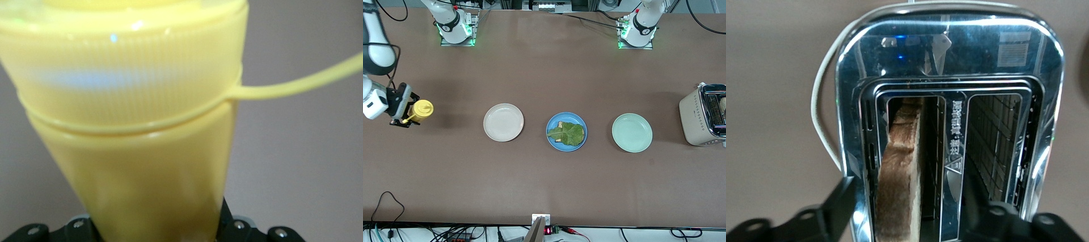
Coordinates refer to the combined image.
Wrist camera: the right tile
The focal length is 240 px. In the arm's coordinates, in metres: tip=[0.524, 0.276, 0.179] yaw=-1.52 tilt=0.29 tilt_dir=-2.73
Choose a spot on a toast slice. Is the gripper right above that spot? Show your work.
Toast slice: pixel (899, 182)
Going straight down, the gripper lands at: (911, 185)
Error right in the picture ≈ -0.007 m
Error up in the picture ≈ 0.025 m
Picture right, in the arm's axes = (cos(yaw), sin(yaw)) = (cos(-1.52), sin(-1.52)) = (0.051, -0.999)
Picture up, in the arm's axes = (-sin(yaw), cos(yaw)) = (0.999, 0.051)
Move = error right × picture right + error up × picture up = -0.007 × (0.051, -0.999) + 0.025 × (0.999, 0.051) = (0.025, 0.008) m
Goal = tip + move = (0.524, 0.276) + (0.025, 0.008) = (0.549, 0.284) m
Length of the move = √(0.025² + 0.008²) = 0.026 m
Lined up (within 0.02 m)? 0.026 ≥ 0.02, so no
